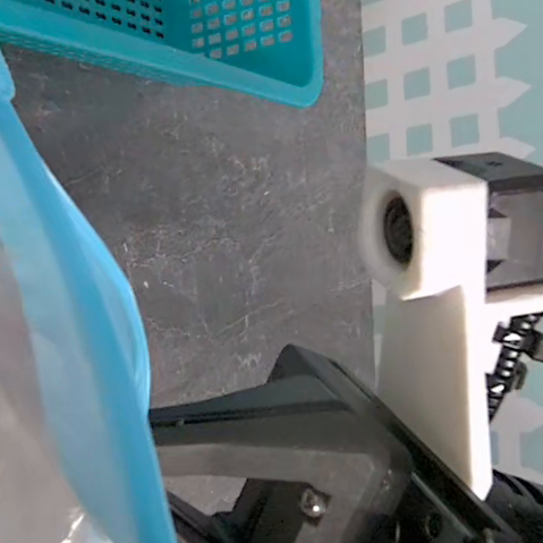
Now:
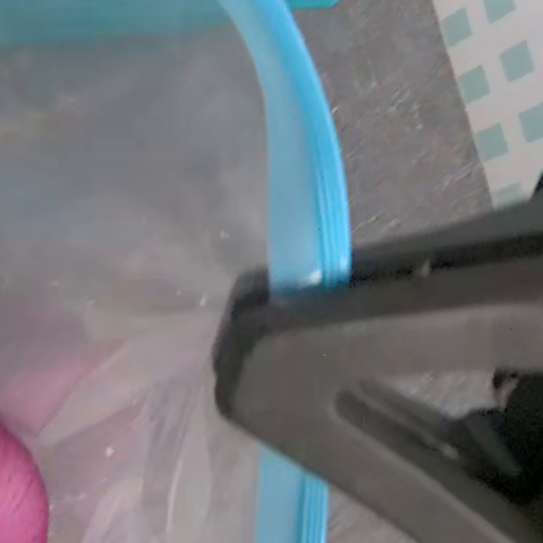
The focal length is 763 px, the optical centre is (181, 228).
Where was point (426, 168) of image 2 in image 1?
[327, 269]
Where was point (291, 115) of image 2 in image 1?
moved
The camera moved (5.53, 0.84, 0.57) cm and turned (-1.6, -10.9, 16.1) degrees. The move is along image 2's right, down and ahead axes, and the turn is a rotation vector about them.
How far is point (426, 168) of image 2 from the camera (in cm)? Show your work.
In image 1: (327, 269)
Lens distortion: small
With the camera's turn undone = (327, 269) rotated by (1.6, 10.9, -16.1) degrees = (486, 184)
Parallax in x = 486 - 426 = 60 px
Pixels from centre = 486 - 181 = 305 px
Depth = (focal length × move right - pixels from centre × move ahead) / parallax = (763 × 5.53 - 305 × 0.57) / 60 = (4219.39 - 173.85) / 60 = 4045.54 / 60 = 67.4 cm
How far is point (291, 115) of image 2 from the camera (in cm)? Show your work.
In image 1: it moved, so can't triangulate
Depth ≈ 10.3 cm
